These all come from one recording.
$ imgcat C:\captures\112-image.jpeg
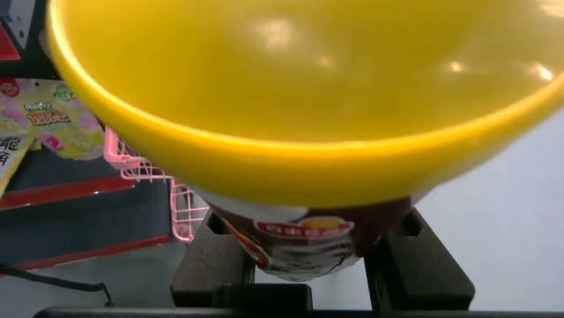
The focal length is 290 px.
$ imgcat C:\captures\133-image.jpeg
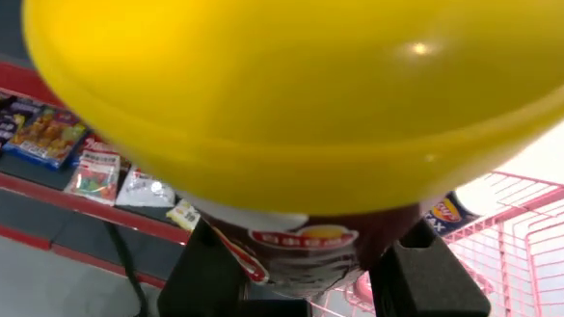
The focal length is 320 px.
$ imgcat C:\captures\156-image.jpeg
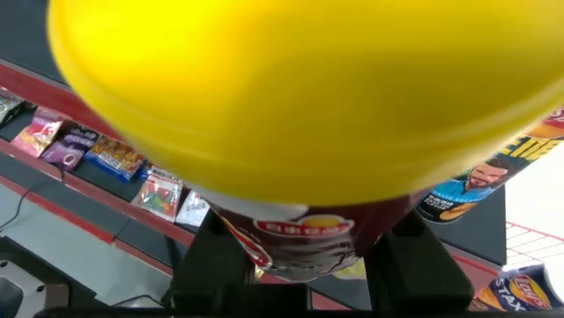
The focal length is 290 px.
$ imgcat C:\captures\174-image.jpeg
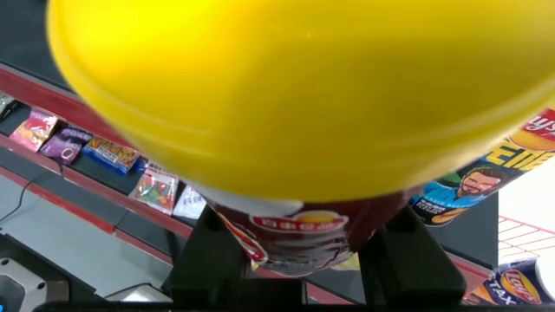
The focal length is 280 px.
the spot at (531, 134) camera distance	16.4 cm.
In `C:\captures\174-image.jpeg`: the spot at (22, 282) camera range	36.2 cm.
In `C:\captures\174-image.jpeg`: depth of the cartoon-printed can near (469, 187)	21.9 cm.
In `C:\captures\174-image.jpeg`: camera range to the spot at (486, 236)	28.2 cm.
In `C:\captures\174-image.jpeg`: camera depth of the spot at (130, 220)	110.9 cm.
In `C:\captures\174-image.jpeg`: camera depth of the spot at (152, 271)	108.7 cm.
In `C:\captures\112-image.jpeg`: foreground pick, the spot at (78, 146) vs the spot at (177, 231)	The spot at (78, 146).
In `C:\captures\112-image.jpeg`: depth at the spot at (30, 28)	36.3 cm.
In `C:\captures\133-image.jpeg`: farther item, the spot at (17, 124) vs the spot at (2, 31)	The spot at (17, 124).
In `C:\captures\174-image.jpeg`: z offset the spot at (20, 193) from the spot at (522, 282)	83.0 cm.
